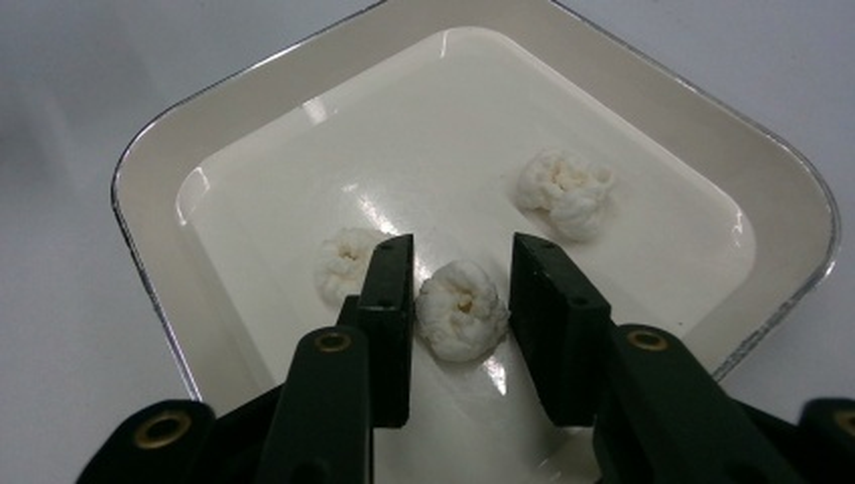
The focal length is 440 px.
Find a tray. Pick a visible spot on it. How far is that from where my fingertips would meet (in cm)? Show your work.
Where the fingertips would meet: at (461, 267), depth ≈ 11.2 cm
Tray: at (378, 132), depth ≈ 14.8 cm
Forward = object depth - fingertip depth = 14.8 - 11.2 = 3.6 cm
Right of the fingertips ≈ -2.5 cm
Down from the fingertips ≈ -4.3 cm
Distance = sqrt(forward^2 + right^2 + down^2) = sqrt(3.6^2 + (-2.5)^2 + (-4.3)^2) = 6.1 cm
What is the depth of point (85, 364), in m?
0.117
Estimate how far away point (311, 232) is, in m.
0.129
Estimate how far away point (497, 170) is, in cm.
13.5
